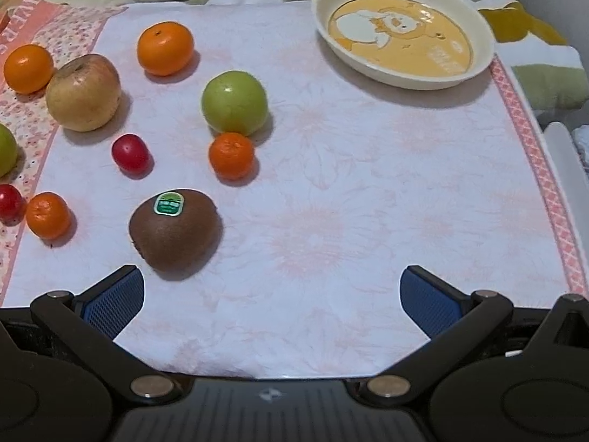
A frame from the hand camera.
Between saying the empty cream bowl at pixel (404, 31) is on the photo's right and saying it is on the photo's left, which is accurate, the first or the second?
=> the first
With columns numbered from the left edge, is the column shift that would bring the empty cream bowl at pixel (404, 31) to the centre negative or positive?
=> negative
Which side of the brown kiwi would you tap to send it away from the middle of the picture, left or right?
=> right
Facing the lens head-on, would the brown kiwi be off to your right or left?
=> right
